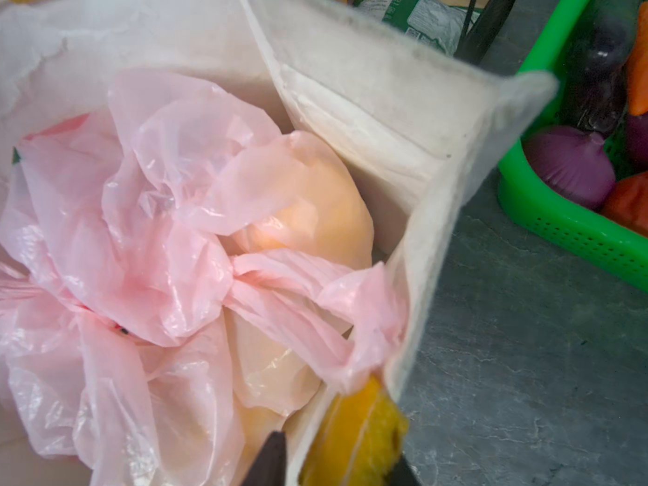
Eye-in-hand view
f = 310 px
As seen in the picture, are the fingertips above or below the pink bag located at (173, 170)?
Below.
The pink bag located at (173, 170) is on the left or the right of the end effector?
Left.
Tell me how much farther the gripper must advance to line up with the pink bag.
About 6.1 cm.
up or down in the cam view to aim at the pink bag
Up.
